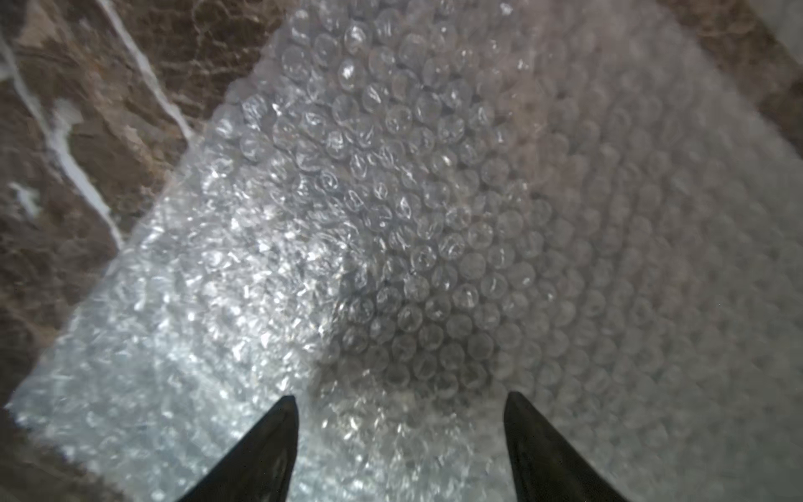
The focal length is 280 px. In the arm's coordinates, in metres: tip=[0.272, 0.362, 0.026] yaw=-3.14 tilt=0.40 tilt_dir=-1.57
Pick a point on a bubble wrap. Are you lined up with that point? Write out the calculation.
Bubble wrap: pixel (483, 199)
Where the gripper would land: (401, 388)
Offset right in the image ≈ 0.029 m
Offset up in the image ≈ 0.067 m
Image right, in the arm's axes = (cos(yaw), sin(yaw)) = (cos(-3.14), sin(-3.14)) = (-1.000, -0.002)
Image up, in the arm's axes = (-sin(yaw), cos(yaw)) = (0.002, -1.000)
Move = offset right * image right + offset up * image up = 0.029 * (-1.000, -0.002) + 0.067 * (0.002, -1.000) = (-0.029, -0.067) m
Target = tip + move = (0.272, 0.362) + (-0.029, -0.067) = (0.243, 0.295) m
Distance to move = sqrt((-0.029)^2 + (-0.067)^2) = 0.073 m
Lined up (within 0.02 m)? 0.073 >= 0.02, so no
